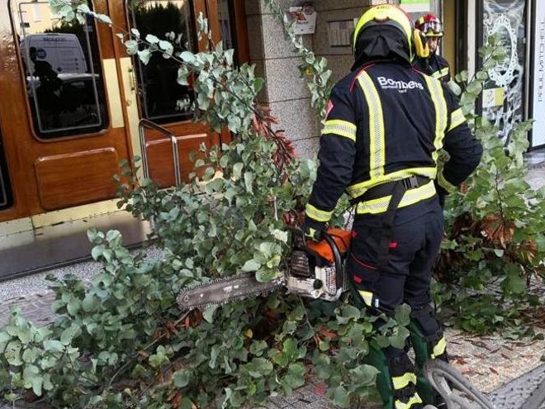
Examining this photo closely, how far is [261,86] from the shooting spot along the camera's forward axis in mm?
3460

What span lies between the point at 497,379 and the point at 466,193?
110 cm

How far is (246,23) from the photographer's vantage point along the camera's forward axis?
7.06 m

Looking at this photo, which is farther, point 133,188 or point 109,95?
point 109,95

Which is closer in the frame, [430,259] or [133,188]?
[430,259]

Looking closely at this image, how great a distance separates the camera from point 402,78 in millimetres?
2921

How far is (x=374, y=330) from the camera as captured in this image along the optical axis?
2996 millimetres

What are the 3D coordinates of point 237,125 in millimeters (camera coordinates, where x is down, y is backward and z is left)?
(-424, -3434, 187)

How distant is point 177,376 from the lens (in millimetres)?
3103

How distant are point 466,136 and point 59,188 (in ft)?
13.6

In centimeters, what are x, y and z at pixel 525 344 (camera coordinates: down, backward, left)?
(84, -380, -153)

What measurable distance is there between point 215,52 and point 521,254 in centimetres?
212

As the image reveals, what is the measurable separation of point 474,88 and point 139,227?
11.2ft

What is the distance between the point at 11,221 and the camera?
5.93 m

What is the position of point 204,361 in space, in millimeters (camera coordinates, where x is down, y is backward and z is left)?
(792, -3250, 343)

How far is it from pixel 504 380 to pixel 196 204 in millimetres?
2019

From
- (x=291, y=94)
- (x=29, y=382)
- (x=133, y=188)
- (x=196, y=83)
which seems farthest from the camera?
(x=291, y=94)

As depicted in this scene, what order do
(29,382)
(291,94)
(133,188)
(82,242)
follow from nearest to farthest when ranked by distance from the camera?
(29,382) → (133,188) → (82,242) → (291,94)

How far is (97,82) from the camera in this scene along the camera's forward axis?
6.14 meters

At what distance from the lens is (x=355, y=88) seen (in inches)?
113

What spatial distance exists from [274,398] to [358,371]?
2.61 feet

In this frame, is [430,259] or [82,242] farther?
[82,242]

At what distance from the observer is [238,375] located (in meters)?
3.14
